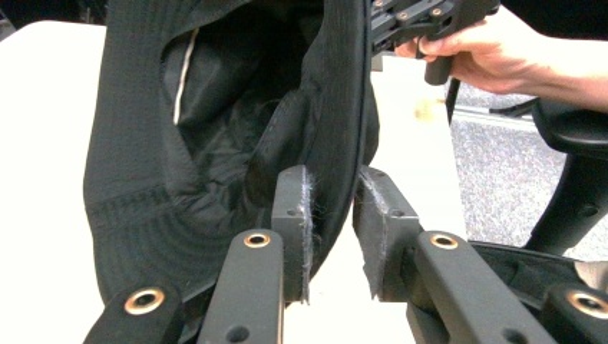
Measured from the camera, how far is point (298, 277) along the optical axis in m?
0.081

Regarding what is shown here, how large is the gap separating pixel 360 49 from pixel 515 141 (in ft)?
4.656

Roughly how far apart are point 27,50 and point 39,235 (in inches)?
12.44

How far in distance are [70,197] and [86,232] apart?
1.80 inches

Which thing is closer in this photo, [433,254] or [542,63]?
[433,254]

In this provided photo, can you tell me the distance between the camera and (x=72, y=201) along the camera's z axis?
10.70 inches

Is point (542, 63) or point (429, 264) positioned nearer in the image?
point (429, 264)

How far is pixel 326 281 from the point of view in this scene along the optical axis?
0.233 meters

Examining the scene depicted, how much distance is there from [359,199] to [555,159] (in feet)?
4.707

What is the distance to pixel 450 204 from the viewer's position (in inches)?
10.87

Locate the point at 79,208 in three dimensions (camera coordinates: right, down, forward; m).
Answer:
(-0.194, 0.031, 0.267)

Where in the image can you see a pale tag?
(182,68)

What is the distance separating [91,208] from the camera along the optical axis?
250mm

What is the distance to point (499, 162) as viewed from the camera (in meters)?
1.165

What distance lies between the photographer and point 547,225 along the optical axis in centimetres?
47.5

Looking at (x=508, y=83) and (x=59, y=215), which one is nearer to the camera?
(x=59, y=215)

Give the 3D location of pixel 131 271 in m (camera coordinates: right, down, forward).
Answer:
(-0.125, 0.072, 0.223)

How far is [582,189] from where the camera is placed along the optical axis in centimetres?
39.8
